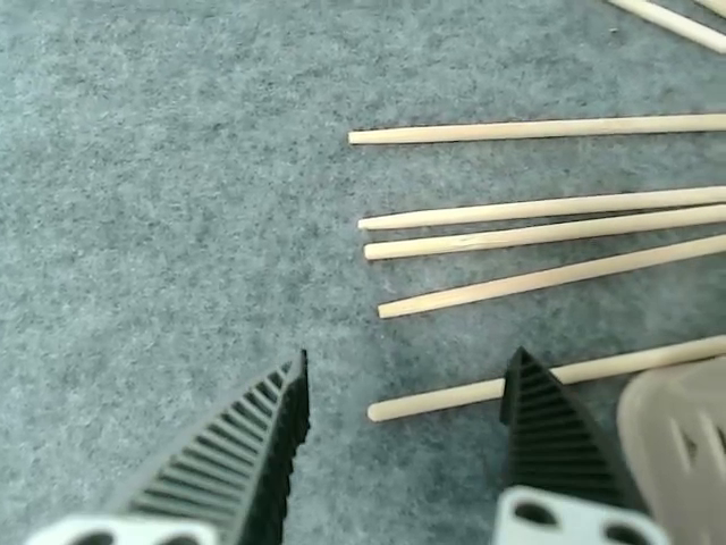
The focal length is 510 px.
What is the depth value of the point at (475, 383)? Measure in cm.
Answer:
15.2 centimeters.
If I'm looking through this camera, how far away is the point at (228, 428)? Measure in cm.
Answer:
9.6 centimeters.
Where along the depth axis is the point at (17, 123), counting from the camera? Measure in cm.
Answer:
17.5 centimeters.
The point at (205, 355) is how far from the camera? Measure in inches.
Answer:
6.0 inches.
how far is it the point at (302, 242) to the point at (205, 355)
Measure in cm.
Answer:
4.5 centimeters.
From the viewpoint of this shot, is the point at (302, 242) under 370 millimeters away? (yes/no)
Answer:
Yes.
